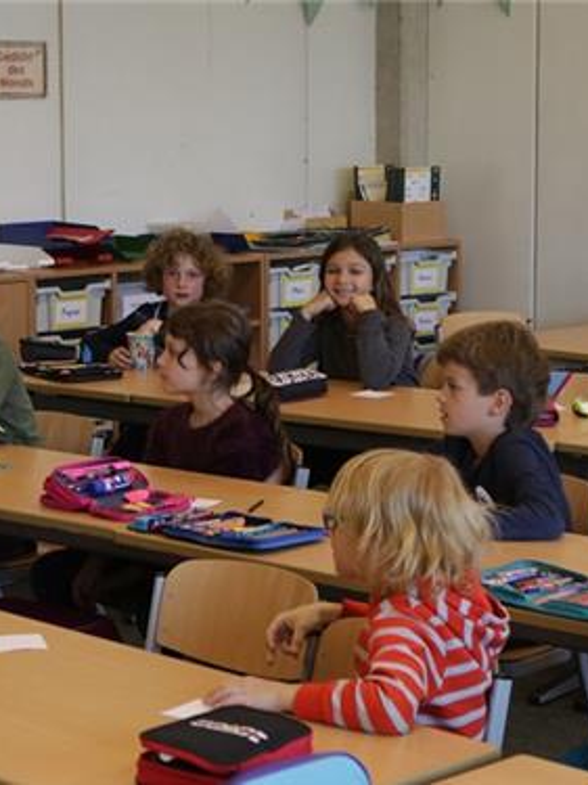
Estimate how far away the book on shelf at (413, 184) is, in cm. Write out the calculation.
Edges: (386, 184), (441, 184)
Actual span ≈ 27.5 cm
Apparent span = 441 − 386 = 55 px
Focal length ≈ 1910 px
Distance from the camera = focal length × actual span ÷ apparent span = 1910 × 27.5 ÷ 55 = 955.0 cm
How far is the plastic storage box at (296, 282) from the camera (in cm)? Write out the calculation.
Edges: (268, 285), (319, 285)
Actual span ≈ 23.2 cm
Apparent span = 319 − 268 = 51 px
Distance from the camera = focal length × actual span ÷ apparent span = 1910 × 23.2 ÷ 51 = 868.9 cm
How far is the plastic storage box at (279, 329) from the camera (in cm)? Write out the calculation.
Edges: (274, 310), (274, 346)
Actual span ≈ 16.3 cm
Apparent span = 346 − 310 = 36 px
Distance from the camera = focal length × actual span ÷ apparent span = 1910 × 16.3 ÷ 36 = 864.8 cm
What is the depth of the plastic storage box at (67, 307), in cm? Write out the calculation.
Edges: (34, 310), (105, 304)
Actual span ≈ 29.1 cm
Apparent span = √((105 − 34)² + (310 − 304)²) = 71 px
Distance from the camera = focal length × actual span ÷ apparent span = 1910 × 29.1 ÷ 71 = 782.8 cm
